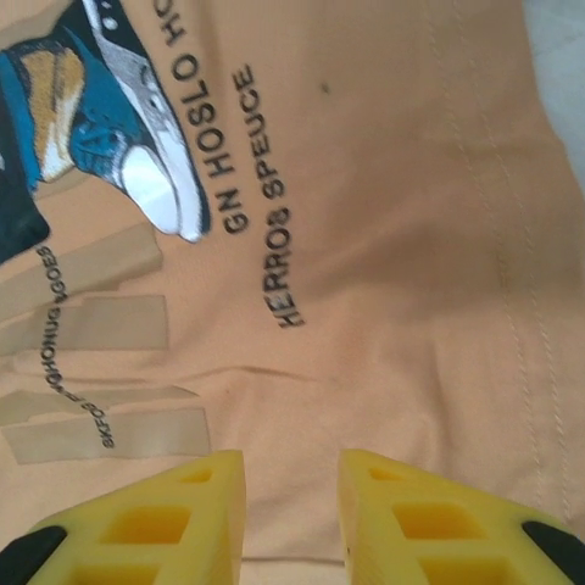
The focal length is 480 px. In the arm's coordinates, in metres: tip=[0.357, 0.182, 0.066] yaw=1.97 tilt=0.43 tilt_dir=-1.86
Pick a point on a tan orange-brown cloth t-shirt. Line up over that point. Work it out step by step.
Tan orange-brown cloth t-shirt: at (356, 274)
Where the gripper would land: (347, 381)
Gap right in the picture: about 0.002 m
Gap up in the picture: about 0.032 m
Picture right, in the arm's axes = (cos(yaw), sin(yaw)) = (cos(1.97), sin(1.97)) = (-0.389, 0.921)
Picture up, in the arm's axes = (-sin(yaw), cos(yaw)) = (-0.921, -0.389)
Move = gap right * picture right + gap up * picture up = 0.002 * (-0.389, 0.921) + 0.032 * (-0.921, -0.389) = (-0.030, -0.011) m
New position = tip + move = (0.357, 0.182) + (-0.030, -0.011) = (0.327, 0.171) m
Length of the move = sqrt((-0.030)^2 + (-0.011)^2) = 0.032 m
Lined up before moving (within 0.02 m)? 0.032 >= 0.02, so no
